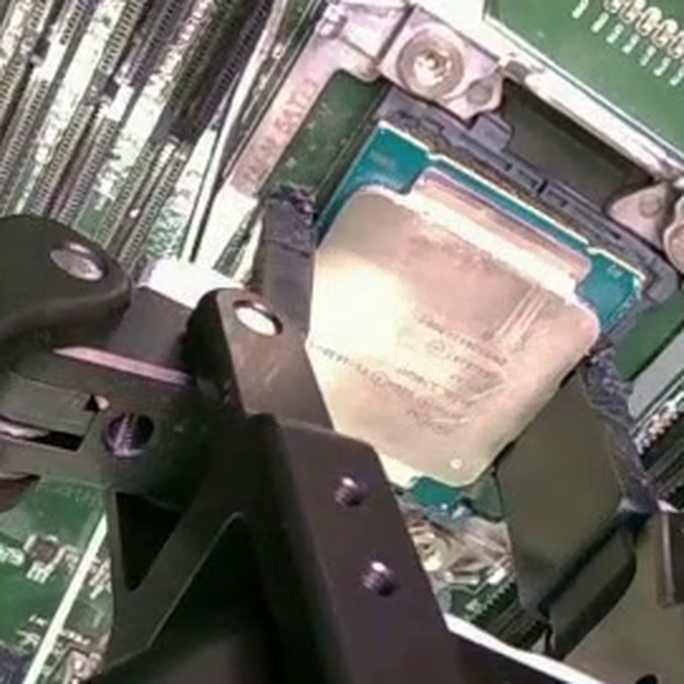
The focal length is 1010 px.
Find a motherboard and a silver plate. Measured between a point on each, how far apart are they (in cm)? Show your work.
Motherboard: pixel (591, 102), depth ~ 13.3 cm
Silver plate: pixel (450, 324), depth ~ 14.0 cm
Difference across the image ~ 3.4 cm
Depth difference = 14.0 - 13.3 = 0.7 cm
Total distance = sqrt(difference across the image**2 + depth difference**2) = sqrt(3.4**2 + 0.7**2) = 3.5 cm
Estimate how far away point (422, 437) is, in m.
0.150
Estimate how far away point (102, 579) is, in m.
0.191
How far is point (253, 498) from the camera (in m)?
0.085
